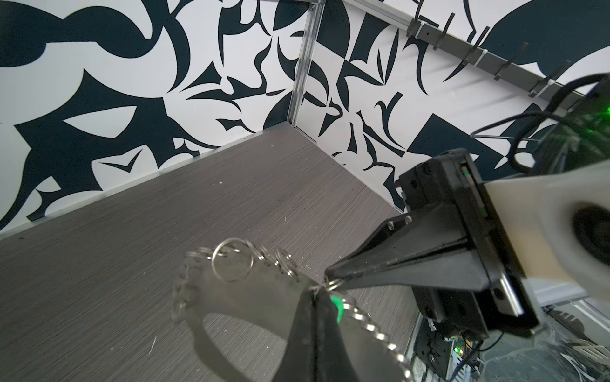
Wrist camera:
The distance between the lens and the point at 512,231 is 11.5 cm.
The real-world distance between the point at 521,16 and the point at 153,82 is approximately 80.5 cm.
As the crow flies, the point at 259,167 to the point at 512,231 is 64.8 cm.
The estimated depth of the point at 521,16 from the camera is 44.6 cm.
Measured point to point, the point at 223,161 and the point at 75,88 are 33.4 cm apart.
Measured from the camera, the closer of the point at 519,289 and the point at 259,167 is the point at 519,289.
